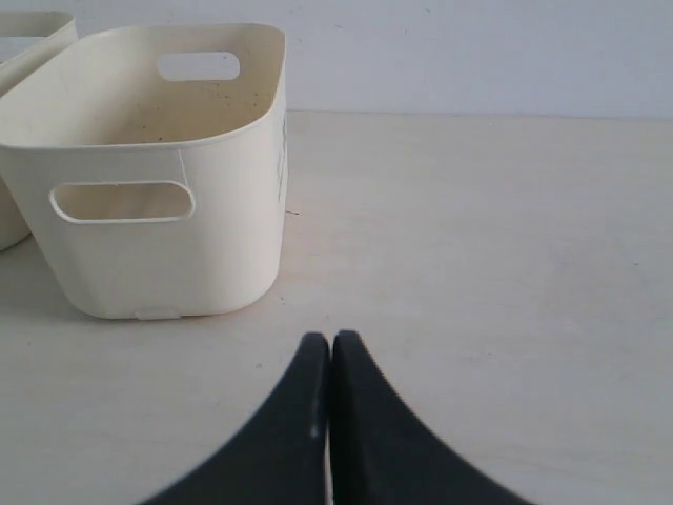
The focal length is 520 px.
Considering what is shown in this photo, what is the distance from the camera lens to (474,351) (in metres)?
0.34

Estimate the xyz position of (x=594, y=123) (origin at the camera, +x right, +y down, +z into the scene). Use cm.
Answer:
(30.4, -12.6, 61.2)

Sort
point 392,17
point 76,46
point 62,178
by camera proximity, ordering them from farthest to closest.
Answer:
point 392,17 > point 76,46 > point 62,178

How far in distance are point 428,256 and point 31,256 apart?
324 millimetres

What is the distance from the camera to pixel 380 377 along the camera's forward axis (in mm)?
94

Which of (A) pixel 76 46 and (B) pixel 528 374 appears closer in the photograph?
(B) pixel 528 374

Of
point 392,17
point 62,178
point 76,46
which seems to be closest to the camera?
point 62,178

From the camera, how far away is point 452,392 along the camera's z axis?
0.31 m

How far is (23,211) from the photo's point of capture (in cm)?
30.1

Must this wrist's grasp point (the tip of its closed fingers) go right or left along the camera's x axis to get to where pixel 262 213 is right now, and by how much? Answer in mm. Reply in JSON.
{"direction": "left", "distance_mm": 46}

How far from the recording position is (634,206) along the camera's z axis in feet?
1.54

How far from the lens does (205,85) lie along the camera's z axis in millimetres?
503

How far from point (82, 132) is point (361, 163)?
263 mm

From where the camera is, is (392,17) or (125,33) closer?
(125,33)

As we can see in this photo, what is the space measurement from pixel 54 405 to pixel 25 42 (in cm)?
42.1

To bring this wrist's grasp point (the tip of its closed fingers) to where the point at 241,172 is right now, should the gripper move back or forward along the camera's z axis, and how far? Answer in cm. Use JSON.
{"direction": "forward", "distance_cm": 17.4}

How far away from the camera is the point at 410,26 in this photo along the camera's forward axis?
594 millimetres

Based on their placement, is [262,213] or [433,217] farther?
[433,217]

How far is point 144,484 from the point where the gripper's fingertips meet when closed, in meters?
0.21

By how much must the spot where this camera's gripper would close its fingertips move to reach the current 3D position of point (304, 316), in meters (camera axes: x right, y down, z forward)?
(-0.021, 0.028, 0.245)

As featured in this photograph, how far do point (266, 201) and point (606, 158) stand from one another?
39.3 centimetres

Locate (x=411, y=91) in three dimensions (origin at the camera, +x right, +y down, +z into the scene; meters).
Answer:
(0.094, -0.172, 0.637)

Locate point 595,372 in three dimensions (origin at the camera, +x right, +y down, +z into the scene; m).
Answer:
(0.160, 0.087, 0.321)

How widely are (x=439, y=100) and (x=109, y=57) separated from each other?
372 mm

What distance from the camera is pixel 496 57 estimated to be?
1.967 ft

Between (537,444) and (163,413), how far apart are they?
0.21m

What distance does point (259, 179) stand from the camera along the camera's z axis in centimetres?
31.1
